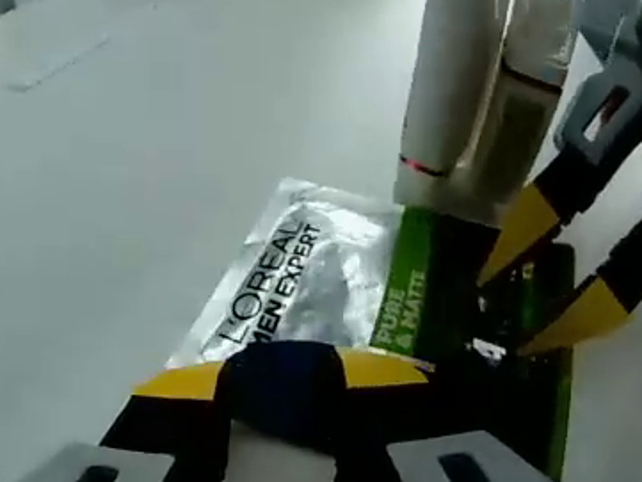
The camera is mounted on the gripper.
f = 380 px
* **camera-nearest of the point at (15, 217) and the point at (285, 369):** The point at (285, 369)
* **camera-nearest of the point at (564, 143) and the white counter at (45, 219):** The point at (564, 143)
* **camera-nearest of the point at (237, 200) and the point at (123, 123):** The point at (237, 200)
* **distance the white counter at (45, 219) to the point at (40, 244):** 1.9 centimeters
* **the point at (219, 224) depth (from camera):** 17.8 centimeters
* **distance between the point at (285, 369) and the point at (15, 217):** 17.7 centimeters
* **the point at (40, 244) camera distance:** 15.8 centimeters
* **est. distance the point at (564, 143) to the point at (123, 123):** 26.3 centimeters
